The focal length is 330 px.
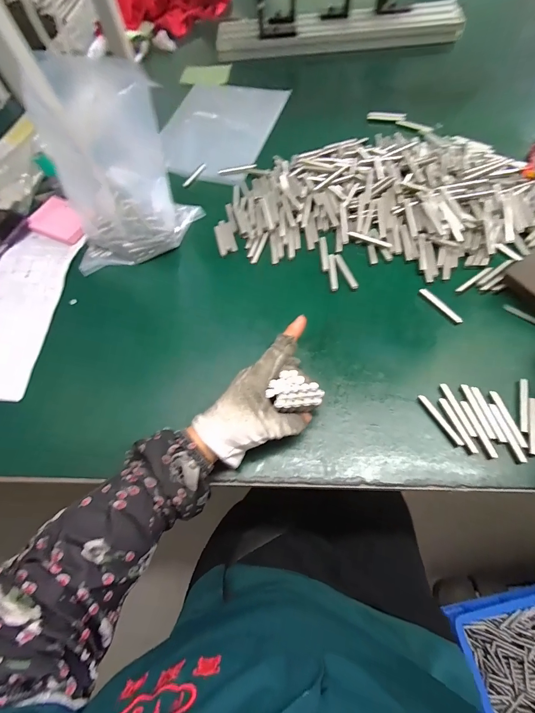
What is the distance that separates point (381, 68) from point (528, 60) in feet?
0.981

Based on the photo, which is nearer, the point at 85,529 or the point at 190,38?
the point at 85,529

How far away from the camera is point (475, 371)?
0.354 meters

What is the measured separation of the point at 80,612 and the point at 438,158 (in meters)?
0.637

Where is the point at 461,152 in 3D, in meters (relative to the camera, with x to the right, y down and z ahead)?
(0.278, -0.293, 0.474)

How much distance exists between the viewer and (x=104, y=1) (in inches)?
23.23

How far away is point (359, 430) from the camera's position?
1.111 feet

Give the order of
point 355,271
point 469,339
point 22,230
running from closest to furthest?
point 469,339 → point 355,271 → point 22,230

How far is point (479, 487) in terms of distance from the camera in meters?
0.306

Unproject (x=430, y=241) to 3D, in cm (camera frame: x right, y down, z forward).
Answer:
(21.4, -15.0, 43.3)

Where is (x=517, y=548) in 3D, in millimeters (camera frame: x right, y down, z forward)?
(609, 469, 807)

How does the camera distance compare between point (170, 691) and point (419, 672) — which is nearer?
point (170, 691)

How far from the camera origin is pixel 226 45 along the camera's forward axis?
2.328 feet

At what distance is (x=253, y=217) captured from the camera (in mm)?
480

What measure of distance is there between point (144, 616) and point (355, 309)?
0.615m

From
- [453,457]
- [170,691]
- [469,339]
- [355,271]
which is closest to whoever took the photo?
[170,691]

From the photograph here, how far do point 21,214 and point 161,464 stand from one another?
506 mm

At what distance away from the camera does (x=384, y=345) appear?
38.2cm

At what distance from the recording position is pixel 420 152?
0.491 meters

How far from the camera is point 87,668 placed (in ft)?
0.752

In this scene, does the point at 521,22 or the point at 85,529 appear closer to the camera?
the point at 85,529

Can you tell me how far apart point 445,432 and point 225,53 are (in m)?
0.872

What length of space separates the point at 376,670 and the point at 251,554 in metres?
0.238
